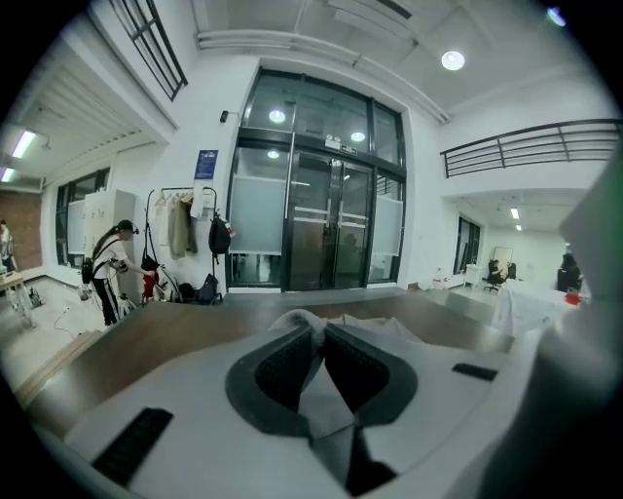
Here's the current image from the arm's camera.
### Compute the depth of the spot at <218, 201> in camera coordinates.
69 in

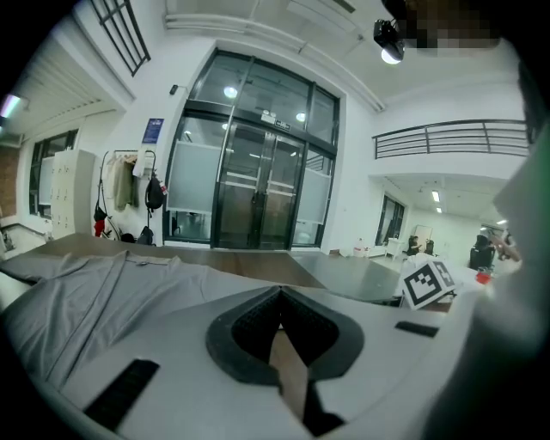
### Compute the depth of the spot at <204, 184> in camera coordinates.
83 in

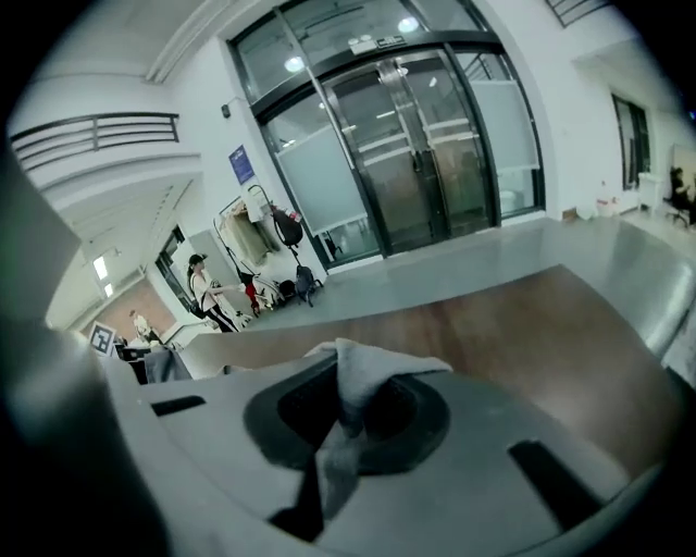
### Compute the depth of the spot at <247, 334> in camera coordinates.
16 in

